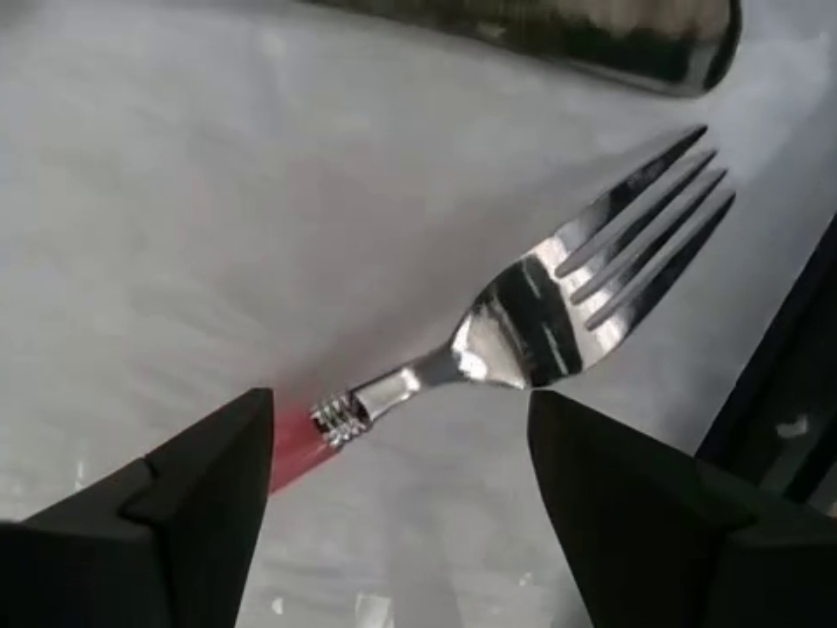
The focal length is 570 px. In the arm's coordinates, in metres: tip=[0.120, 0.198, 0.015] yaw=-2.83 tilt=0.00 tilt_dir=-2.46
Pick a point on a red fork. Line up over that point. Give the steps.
Red fork: pixel (485, 351)
Going straight down, the gripper lands at: (401, 385)
Offset right in the picture ≈ 0.016 m
Offset up in the picture ≈ 0.008 m
Picture right, in the arm's axes = (cos(yaw), sin(yaw)) = (cos(-2.83), sin(-2.83)) = (-0.952, -0.307)
Picture up, in the arm's axes = (-sin(yaw), cos(yaw)) = (0.307, -0.952)
Move = offset right * picture right + offset up * picture up = 0.016 * (-0.952, -0.307) + 0.008 * (0.307, -0.952) = (-0.013, -0.013) m
New position = tip + move = (0.120, 0.198) + (-0.013, -0.013) = (0.107, 0.185) m
Length of the move = sqrt((-0.013)^2 + (-0.013)^2) = 0.018 m
Lined up already (within 0.02 m)? 0.018 < 0.02, so yes
